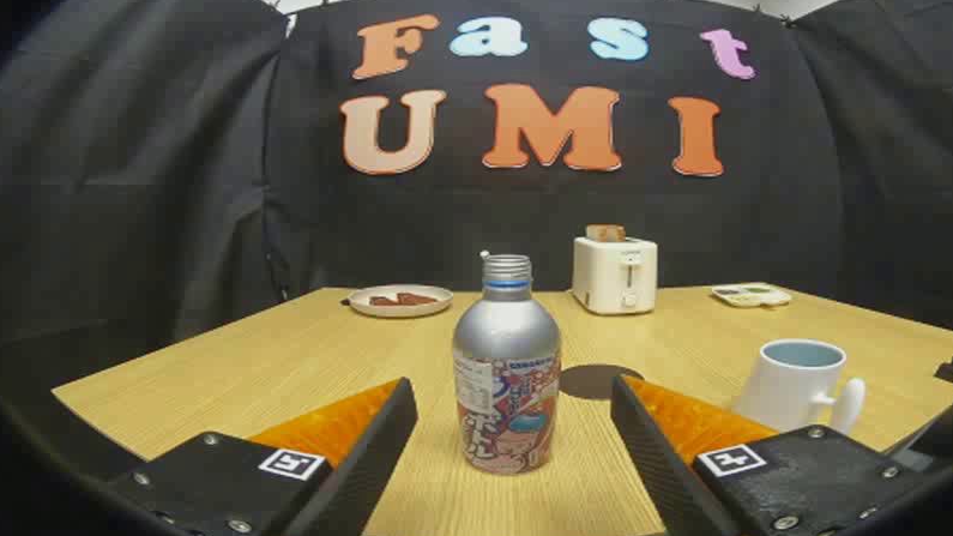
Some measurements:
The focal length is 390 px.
Query: Which one's nearer, the bottle located at 505,332 or the small round dark coaster located at 590,378?
Result: the bottle
Query: In this image, is the bottle located at 505,332 narrower than 5 cm?
Result: nope
Query: How far do you reckon the bottle located at 505,332 is from the small round dark coaster located at 590,378 (cm)? Round it.
Result: 22 cm
